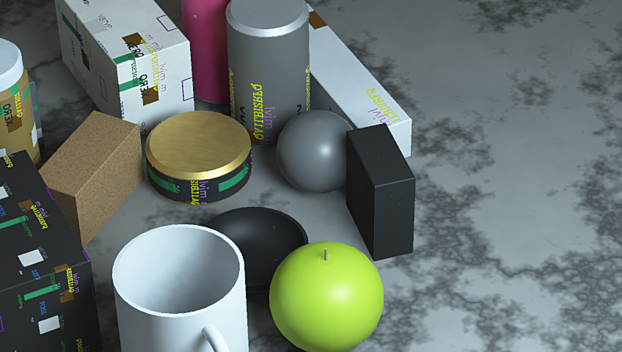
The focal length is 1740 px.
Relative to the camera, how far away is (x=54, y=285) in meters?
1.20

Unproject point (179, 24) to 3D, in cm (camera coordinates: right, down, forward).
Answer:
(-11.9, -13.7, 156.6)

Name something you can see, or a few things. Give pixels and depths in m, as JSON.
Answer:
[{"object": "ball", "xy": [314, 151], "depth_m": 1.347}, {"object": "can", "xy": [268, 65], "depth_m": 1.374}]

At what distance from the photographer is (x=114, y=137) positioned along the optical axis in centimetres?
136.0

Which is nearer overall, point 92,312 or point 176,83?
point 92,312

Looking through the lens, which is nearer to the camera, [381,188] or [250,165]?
[381,188]

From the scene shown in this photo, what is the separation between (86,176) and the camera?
132.6cm

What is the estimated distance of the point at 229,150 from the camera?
138.0cm

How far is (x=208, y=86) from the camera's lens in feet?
4.80

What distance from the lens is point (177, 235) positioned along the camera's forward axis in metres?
1.23

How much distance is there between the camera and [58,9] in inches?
58.36

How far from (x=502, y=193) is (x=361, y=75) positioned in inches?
6.17

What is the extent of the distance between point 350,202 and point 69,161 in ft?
0.73

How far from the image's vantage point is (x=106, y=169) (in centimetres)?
134.4

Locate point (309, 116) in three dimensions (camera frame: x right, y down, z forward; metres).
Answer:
(-0.001, -0.047, 1.363)

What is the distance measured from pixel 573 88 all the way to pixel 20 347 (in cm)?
54.2

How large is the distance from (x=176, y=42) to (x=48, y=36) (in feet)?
0.63

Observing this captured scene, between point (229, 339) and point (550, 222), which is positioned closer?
point (229, 339)
